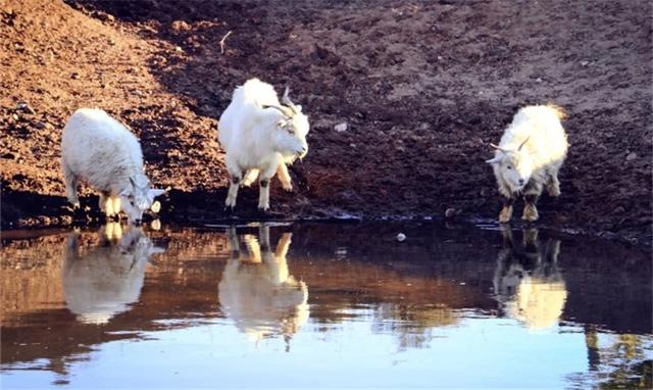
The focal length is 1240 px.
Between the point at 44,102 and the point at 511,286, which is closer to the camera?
the point at 511,286

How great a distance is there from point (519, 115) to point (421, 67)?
5.61 meters

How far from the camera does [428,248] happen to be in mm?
12852

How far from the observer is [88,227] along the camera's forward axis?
13.7 m

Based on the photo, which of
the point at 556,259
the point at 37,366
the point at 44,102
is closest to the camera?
the point at 37,366

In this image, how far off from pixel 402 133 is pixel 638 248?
5.47m

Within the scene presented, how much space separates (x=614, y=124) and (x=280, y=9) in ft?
29.3

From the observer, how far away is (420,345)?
871 cm

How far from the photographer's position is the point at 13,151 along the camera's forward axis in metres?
15.5

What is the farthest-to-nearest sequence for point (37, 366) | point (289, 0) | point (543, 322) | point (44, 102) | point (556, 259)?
point (289, 0), point (44, 102), point (556, 259), point (543, 322), point (37, 366)

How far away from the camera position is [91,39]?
21.1 metres

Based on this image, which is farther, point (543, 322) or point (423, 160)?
point (423, 160)

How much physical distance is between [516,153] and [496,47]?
7569 millimetres

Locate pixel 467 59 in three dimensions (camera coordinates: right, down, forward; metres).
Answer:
(2.42, -2.31, 21.27)

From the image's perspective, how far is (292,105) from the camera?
14602 mm

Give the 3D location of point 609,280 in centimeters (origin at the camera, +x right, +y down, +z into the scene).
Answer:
(254, 76, 1115)

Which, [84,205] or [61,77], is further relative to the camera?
[61,77]

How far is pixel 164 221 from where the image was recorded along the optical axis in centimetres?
1428

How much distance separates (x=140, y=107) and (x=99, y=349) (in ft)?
32.7

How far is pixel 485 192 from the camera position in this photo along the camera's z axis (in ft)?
50.3

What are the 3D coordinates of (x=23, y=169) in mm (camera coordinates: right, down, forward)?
(-3610, -298, 14820)

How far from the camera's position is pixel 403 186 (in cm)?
1562

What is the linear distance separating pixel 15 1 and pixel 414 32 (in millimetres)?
7066
